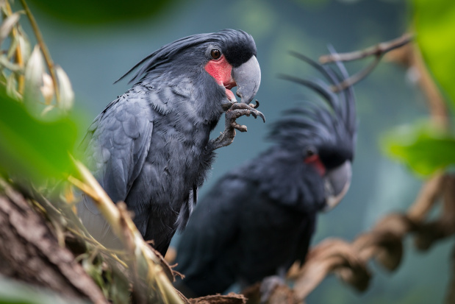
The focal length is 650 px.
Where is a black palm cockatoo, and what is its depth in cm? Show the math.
Position in the image: (273, 195)
Edges: (194, 294), (353, 93)
Size in pixels = sqrt((353 - 194)^2 + (294 - 93)^2) = 256 px
Real size: about 46.0 cm
Distance = focal length * real size / size in pixels = 650 * 46.0 / 256 = 116.8 cm
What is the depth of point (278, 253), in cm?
116.9
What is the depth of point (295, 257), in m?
1.187
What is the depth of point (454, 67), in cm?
47.9
